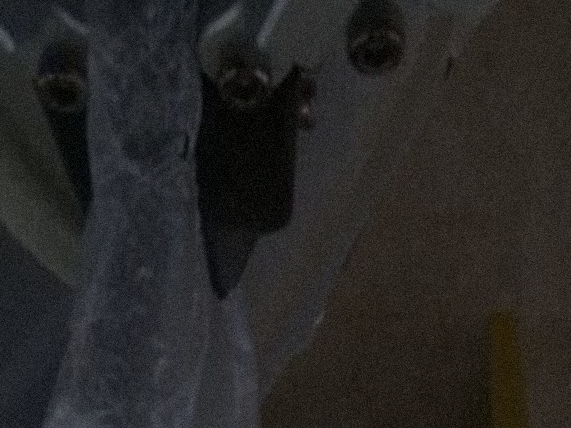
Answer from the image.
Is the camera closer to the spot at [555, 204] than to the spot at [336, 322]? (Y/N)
Y.

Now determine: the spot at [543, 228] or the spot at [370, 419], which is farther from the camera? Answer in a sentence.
Of the spot at [543, 228] and the spot at [370, 419], the one sitting further away is the spot at [370, 419].

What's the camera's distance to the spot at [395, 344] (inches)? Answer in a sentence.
The range from the camera to the spot at [395, 344] is 25.7 inches.

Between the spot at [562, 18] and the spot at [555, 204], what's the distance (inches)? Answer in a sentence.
Between the spot at [562, 18] and the spot at [555, 204], the distance is 5.1 inches.

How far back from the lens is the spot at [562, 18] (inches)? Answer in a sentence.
The camera sees the spot at [562, 18] at a depth of 18.2 inches.

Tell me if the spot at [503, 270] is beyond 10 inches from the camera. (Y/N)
Y.

